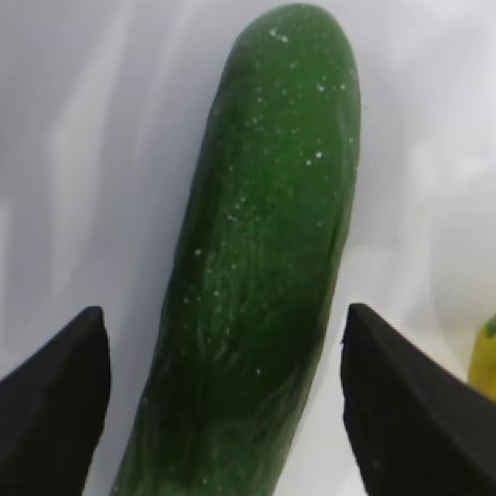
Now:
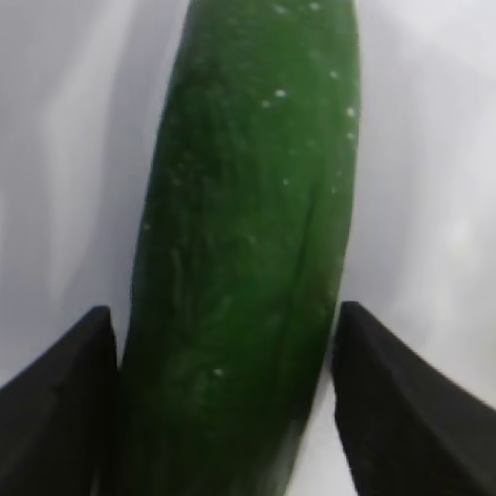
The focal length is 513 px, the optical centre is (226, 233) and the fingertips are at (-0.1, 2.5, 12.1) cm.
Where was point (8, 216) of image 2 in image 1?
[15, 220]
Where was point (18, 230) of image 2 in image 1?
[23, 233]
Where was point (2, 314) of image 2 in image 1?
[9, 305]
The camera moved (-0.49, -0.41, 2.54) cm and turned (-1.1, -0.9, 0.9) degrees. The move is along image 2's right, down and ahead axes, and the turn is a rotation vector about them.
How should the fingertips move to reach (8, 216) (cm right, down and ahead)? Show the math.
In image 1: (15, 220)
Lens distortion: small
With the camera's turn undone = (15, 220) rotated by (1.1, 0.9, -0.9) degrees = (24, 213)
Shift in x = 24 - 8 = 16 px
Pixels from centre = 24 - 226 = -202 px
Depth = (focal length × move right - pixels from centre × move ahead) / shift = (513 × (-0.49) - (-202) × 2.54) / 16 = (-251.37 - (-513.08)) / 16 = 261.71 / 16 = 16.4 cm
Right of the camera = (x - centre x) × depth / focal length = (8 - 226) × 16.4 / 513 = -7.0 cm
Down from the camera = (y - centre y) × depth / focal length = (216 - 233) × 16.4 / 513 = -0.5 cm
Offset = (right, down, depth) - fingertips = (-7.0, -0.5, 16.4) - (-0.1, 2.5, 12.1) = (-6.9, -3.0, 4.3) cm
Between the fingers? no
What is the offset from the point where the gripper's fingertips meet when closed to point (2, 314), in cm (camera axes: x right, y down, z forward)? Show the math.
In image 1: (9, 305)
Lens distortion: small
With the camera's turn undone = (9, 305) rotated by (1.1, 0.9, -0.9) degrees = (20, 298)
Shift in x = 20 - 2 = 18 px
Pixels from centre = 20 - 226 = -206 px
Depth = (focal length × move right - pixels from centre × move ahead) / shift = (513 × (-0.49) - (-206) × 2.54) / 18 = (-251.37 - (-523.24)) / 18 = 271.87 / 18 = 15.1 cm
Right of the camera = (x - centre x) × depth / focal length = (2 - 226) × 15.1 / 513 = -6.6 cm
Down from the camera = (y - centre y) × depth / focal length = (314 - 233) × 15.1 / 513 = 2.4 cm
Offset = (right, down, depth) - fingertips = (-6.6, 2.4, 15.1) - (-0.1, 2.5, 12.1) = (-6.5, -0.1, 3.0) cm
Between the fingers? no
